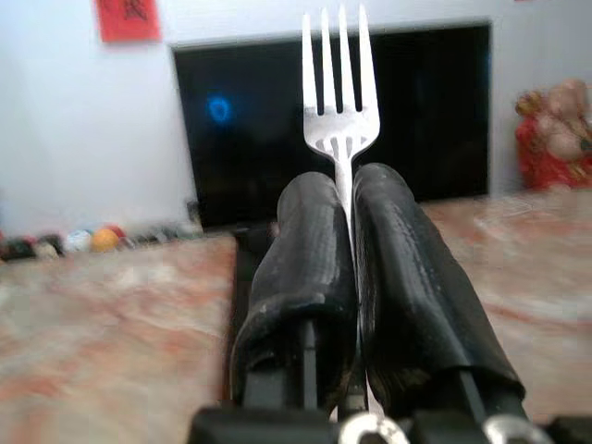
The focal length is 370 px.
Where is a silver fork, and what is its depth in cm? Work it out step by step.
Location: (336, 134)
Edges: (303, 127), (379, 125)
Size in pixels = sqrt((379 - 303)^2 + (127 - 125)^2) = 76 px
Real size ≈ 2.3 cm
Distance from the camera = focal length * real size / size in pixels = 370 * 2.3 / 76 = 11.2 cm
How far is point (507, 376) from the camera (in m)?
0.063
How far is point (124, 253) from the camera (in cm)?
85.1
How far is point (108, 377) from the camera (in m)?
0.392
